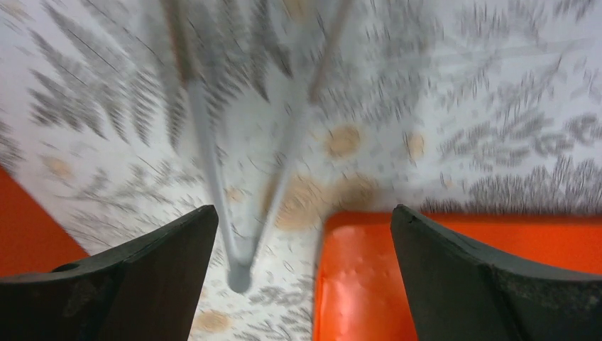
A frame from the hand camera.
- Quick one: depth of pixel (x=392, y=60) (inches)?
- 6.6 in.
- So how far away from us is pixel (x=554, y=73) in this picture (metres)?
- Close to 0.172 m.
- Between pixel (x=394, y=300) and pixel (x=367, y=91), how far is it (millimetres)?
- ~170 mm
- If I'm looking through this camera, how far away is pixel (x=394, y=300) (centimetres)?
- 24.7 cm from the camera.
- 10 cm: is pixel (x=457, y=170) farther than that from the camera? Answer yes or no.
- yes
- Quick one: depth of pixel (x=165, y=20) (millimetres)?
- It's roughly 157 mm from the lens.
